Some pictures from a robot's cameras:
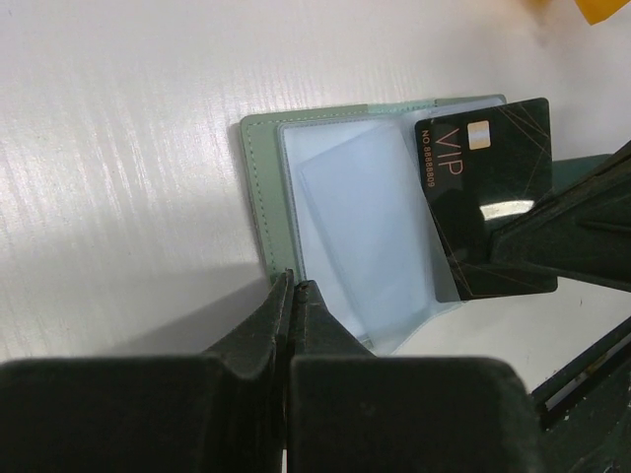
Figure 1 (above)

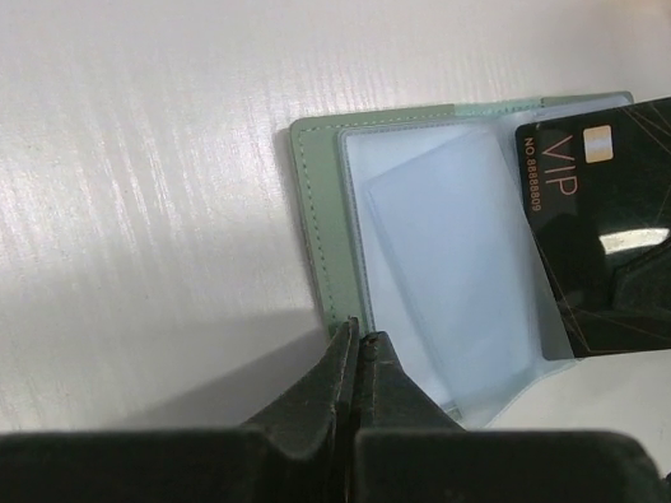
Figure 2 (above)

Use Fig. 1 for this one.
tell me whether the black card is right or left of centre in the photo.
right
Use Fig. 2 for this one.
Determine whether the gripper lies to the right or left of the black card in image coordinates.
left
